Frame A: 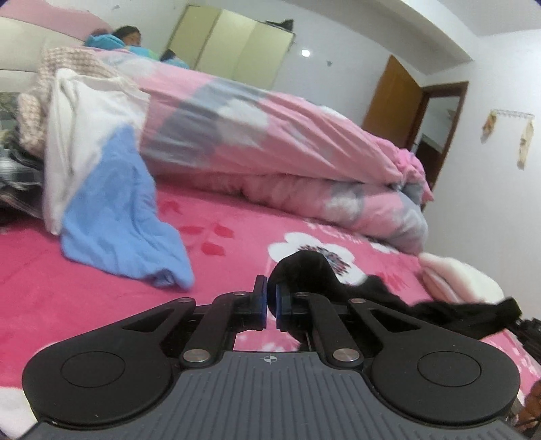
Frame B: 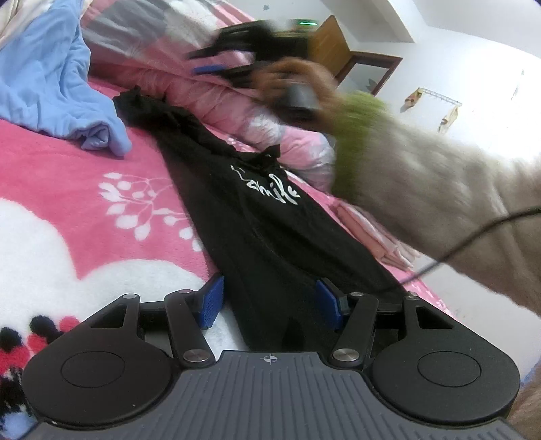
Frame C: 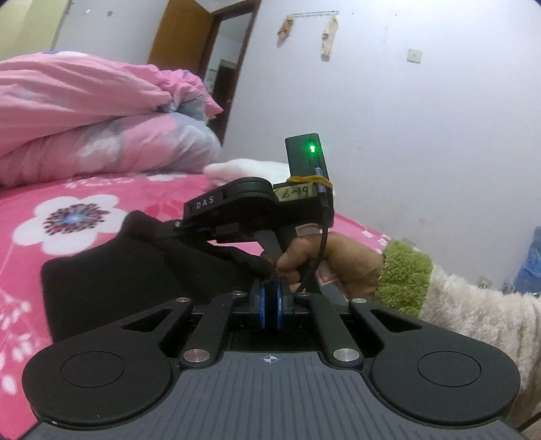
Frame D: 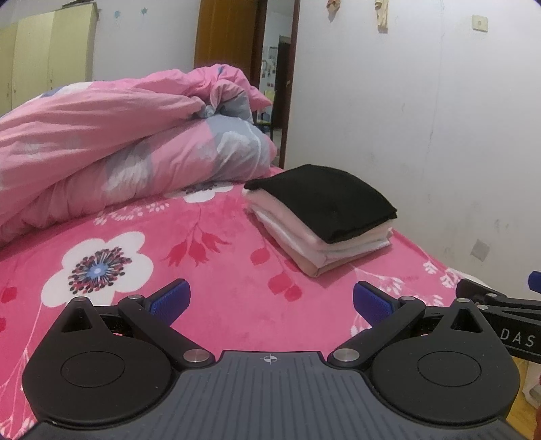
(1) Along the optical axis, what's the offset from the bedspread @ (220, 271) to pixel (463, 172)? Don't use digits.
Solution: eighteen inches
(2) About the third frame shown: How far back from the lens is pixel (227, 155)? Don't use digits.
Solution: eighty-two inches
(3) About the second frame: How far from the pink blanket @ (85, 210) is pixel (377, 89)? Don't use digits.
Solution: one hundred two inches
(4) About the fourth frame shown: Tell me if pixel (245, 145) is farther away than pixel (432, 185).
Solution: no
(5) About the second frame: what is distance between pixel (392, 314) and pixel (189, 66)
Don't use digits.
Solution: twenty-four inches
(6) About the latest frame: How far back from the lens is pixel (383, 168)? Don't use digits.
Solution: fifty-two inches
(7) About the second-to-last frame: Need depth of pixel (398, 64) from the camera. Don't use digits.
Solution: forty-three inches
